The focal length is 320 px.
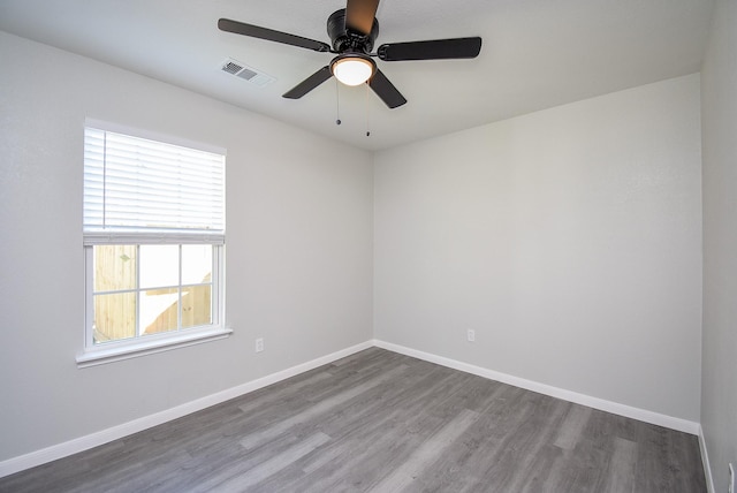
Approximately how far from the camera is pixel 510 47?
2018 mm

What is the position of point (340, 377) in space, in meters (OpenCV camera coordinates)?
(-0.29, 1.34, 3.31)

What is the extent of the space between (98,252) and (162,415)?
1292 mm

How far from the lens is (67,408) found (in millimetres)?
2066

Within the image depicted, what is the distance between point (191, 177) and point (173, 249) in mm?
601

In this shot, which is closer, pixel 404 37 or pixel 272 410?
pixel 404 37

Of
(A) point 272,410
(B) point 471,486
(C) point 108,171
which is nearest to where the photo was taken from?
(B) point 471,486

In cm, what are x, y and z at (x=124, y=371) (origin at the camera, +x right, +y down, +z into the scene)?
(-172, 88, 228)

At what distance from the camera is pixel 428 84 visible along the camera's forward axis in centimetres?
247

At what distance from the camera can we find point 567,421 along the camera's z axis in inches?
98.7

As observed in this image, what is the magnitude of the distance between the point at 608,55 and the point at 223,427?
371cm

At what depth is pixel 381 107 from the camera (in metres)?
2.88

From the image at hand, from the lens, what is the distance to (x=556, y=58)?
213cm

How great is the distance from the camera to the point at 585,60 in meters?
2.15

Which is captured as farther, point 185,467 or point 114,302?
point 114,302

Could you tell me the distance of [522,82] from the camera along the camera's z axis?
8.02 ft

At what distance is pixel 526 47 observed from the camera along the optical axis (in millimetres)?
2016

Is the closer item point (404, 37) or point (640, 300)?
point (404, 37)

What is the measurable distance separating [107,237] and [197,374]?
4.14 ft

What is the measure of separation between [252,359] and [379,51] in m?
2.73

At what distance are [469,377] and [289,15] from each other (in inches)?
134

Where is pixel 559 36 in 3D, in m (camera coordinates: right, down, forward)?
(1.13, -1.24, 1.90)

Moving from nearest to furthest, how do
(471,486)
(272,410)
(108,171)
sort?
(471,486) → (108,171) → (272,410)
